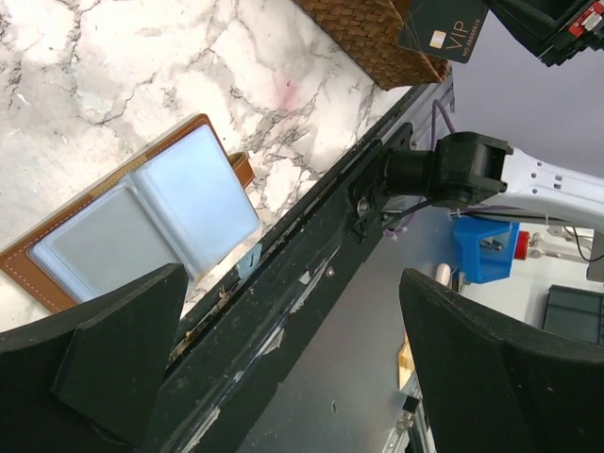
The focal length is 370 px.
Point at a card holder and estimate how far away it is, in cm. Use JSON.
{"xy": [175, 205], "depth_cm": 25.2}
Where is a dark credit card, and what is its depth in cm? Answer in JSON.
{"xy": [441, 28], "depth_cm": 26.6}
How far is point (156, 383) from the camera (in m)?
0.120
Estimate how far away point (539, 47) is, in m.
0.259
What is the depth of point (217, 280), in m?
0.308
